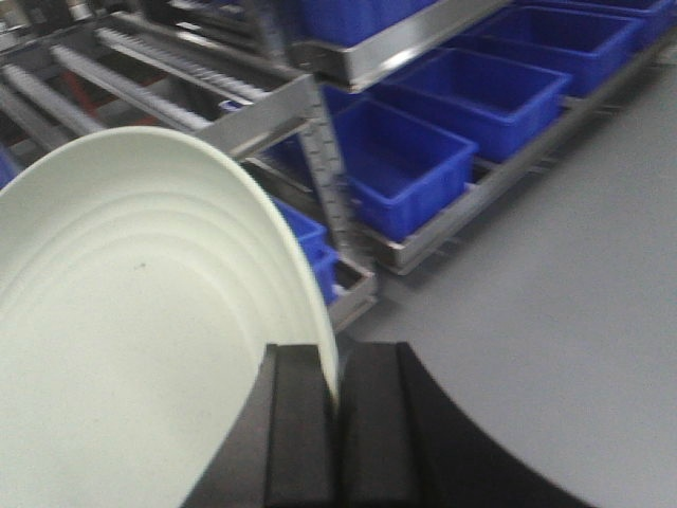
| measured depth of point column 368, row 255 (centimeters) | 155 |
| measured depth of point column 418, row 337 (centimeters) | 145 |
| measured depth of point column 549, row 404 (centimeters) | 117 |
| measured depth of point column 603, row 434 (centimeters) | 108 |
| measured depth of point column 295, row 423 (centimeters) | 9 |
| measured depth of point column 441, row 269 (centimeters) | 165 |
